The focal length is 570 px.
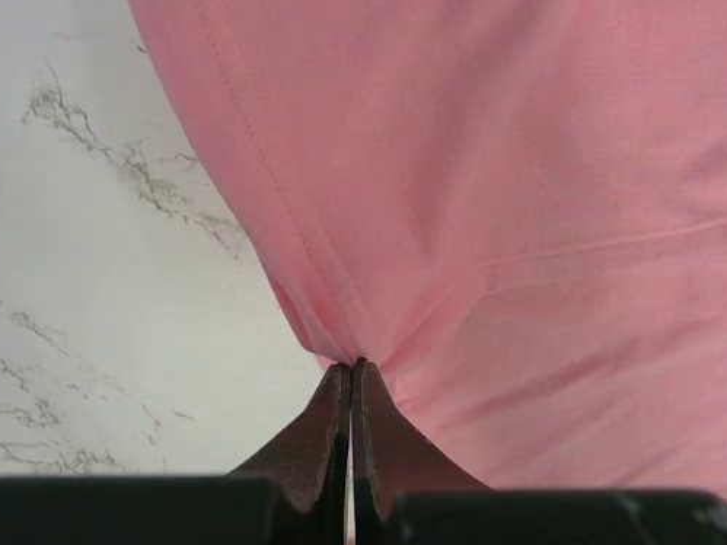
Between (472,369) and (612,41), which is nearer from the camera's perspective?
(612,41)

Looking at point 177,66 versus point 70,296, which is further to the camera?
point 70,296

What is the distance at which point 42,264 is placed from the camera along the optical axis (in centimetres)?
20.6

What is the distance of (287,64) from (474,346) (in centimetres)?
12.8

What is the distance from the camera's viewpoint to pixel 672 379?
0.785 ft

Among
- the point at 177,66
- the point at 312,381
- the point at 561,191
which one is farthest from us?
the point at 312,381

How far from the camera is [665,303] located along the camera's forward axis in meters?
0.223

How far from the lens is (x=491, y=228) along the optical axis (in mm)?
211

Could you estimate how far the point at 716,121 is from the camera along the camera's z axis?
193mm

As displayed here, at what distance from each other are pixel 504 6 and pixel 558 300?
0.108 metres

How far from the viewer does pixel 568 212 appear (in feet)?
0.678

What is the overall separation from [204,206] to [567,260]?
0.437 ft

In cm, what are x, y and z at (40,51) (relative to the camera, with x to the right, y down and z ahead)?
(-9.8, -6.7, 17.4)

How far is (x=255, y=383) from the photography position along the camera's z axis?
234 mm

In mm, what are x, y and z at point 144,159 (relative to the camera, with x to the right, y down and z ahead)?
(-72, -37, 190)

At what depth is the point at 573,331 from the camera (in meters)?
0.228

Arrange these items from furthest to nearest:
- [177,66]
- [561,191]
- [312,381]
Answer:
[312,381] > [561,191] > [177,66]

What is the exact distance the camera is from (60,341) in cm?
22.2

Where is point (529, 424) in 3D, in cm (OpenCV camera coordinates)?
(7.3, 6.7, 25.0)

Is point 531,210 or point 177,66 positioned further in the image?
point 531,210

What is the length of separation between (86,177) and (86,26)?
47 mm

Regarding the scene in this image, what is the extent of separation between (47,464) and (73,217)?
126 millimetres
